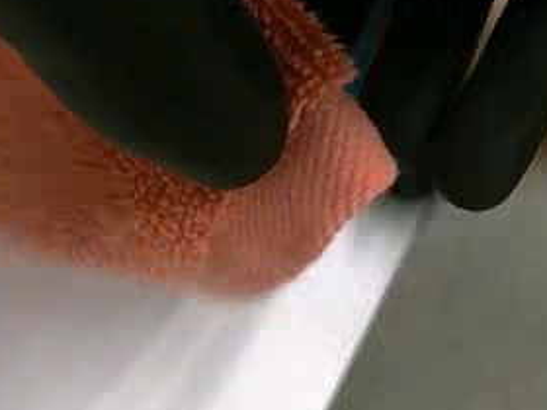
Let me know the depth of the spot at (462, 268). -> Roughly 34.7 inches from the viewpoint.
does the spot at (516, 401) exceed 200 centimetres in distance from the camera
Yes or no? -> No.
